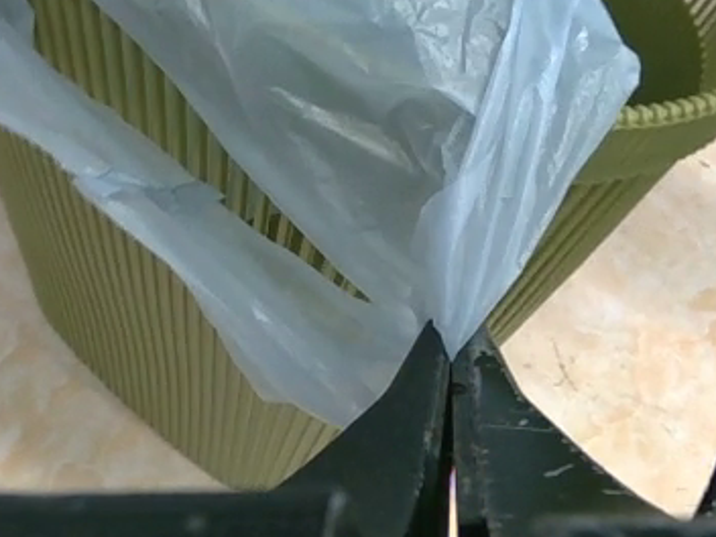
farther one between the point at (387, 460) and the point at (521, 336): point at (521, 336)
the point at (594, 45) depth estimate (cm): 11.6
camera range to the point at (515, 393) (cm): 10.9
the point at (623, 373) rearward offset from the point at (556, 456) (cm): 37.9
